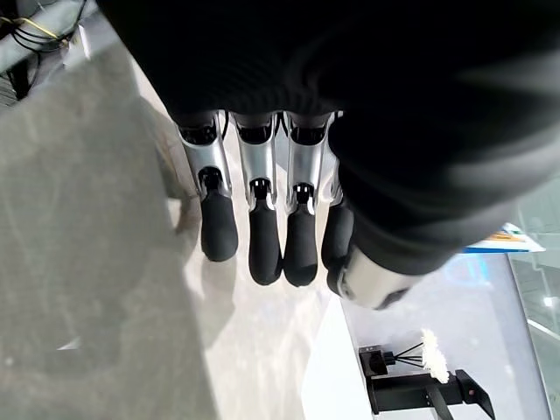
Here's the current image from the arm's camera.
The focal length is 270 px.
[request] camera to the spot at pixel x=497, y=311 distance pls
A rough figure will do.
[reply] About 21in from the camera.
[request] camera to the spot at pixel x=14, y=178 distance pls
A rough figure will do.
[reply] About 4in from the camera.
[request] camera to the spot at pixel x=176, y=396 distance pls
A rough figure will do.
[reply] About 4in from the camera.
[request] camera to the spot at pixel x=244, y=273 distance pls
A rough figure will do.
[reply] About 6in from the camera.
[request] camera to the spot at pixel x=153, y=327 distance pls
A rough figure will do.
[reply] About 4in from the camera.
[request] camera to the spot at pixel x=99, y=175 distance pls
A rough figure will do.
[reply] About 5in from the camera.
